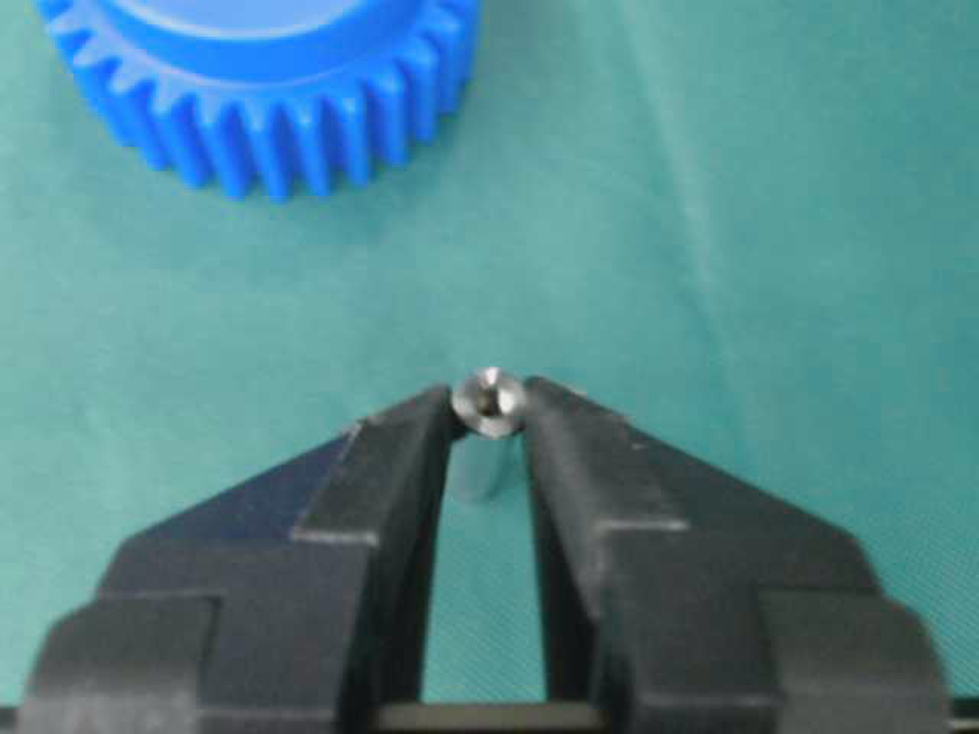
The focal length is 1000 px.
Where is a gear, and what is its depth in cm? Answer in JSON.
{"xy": [277, 92], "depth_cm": 18.7}
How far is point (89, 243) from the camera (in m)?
0.203
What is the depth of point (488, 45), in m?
0.225
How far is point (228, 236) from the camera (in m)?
0.206
